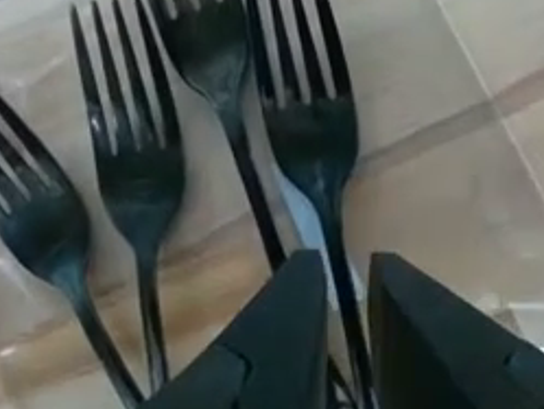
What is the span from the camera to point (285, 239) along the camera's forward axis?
0.602 feet

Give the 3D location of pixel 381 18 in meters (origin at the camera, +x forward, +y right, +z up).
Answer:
(0.183, 0.029, 0.049)

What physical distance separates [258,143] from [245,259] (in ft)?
0.10

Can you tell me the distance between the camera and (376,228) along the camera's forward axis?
0.18 m

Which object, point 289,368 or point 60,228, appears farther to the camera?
point 60,228

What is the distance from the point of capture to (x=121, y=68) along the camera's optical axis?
190 millimetres

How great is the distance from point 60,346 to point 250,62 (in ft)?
0.30

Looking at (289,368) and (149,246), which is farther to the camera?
(149,246)

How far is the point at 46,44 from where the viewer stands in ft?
0.64

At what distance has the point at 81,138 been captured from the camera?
19.2 centimetres

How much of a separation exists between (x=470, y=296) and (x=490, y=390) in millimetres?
118

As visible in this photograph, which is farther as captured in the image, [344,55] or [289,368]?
[344,55]

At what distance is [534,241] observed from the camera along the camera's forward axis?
177 millimetres

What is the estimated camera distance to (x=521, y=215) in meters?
0.18

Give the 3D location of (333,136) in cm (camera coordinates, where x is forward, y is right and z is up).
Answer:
(17.9, 1.6, 1.7)

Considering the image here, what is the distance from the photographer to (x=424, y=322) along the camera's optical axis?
0.08 m

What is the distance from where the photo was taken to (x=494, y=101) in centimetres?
17.9

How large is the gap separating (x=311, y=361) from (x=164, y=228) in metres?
0.12

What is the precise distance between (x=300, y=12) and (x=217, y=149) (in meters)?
0.04

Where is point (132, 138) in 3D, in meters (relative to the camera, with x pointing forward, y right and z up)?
(0.186, -0.037, 0.017)

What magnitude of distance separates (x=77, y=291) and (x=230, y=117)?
0.06m
